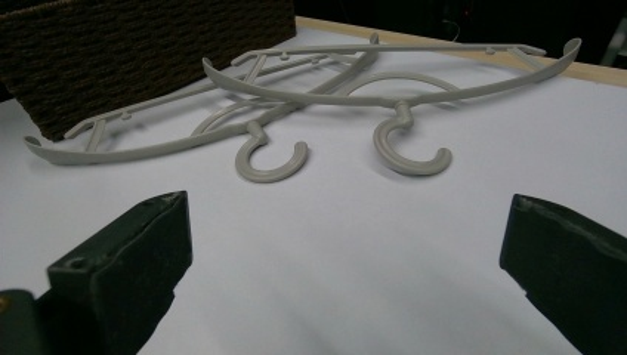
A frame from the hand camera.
- camera range to the spot at pixel (435, 326) (m): 0.165
- spatial distance the spot at pixel (435, 326) to the spot at pixel (466, 92) (m): 0.232
- the spot at pixel (299, 40) behind the spot at pixel (352, 173) (depth) (m): 0.249
